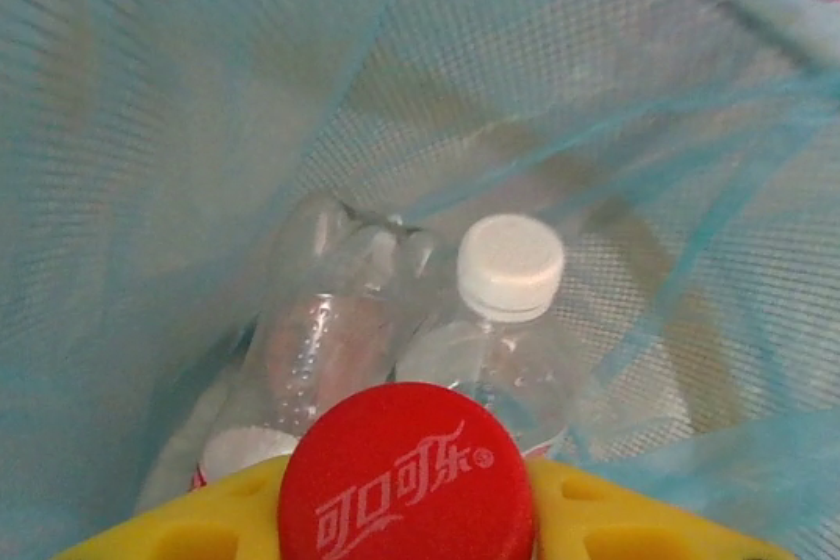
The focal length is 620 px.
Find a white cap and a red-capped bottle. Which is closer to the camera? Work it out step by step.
White cap: at (510, 255), depth ≈ 20.0 cm
Red-capped bottle: at (407, 512), depth ≈ 6.8 cm
Compare the depths: 6.8 < 20.0
Answer: red-capped bottle
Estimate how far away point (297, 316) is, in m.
0.189
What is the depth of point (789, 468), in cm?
19.7
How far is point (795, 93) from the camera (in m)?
0.171
